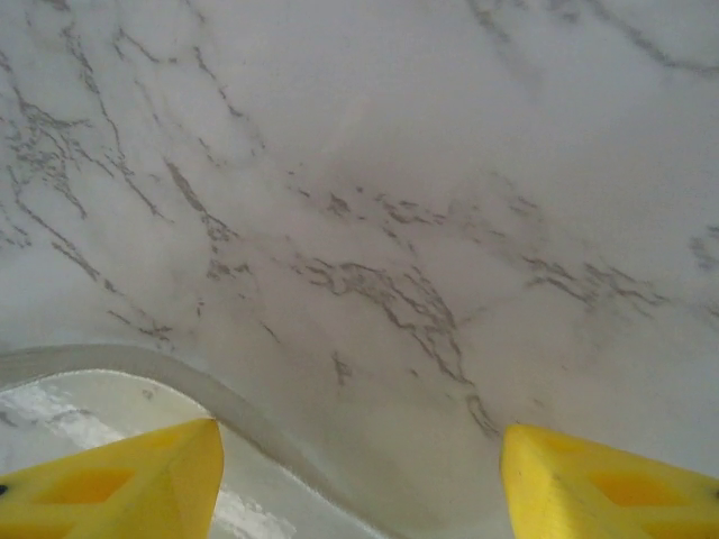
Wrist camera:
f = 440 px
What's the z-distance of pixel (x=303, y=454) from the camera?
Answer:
Looks like 101 mm.
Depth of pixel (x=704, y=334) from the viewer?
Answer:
Close to 95 mm.
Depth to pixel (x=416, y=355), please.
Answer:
Estimated at 98 mm.
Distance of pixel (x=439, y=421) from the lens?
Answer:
Looks like 100 mm.
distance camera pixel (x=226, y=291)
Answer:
97 mm, roughly.
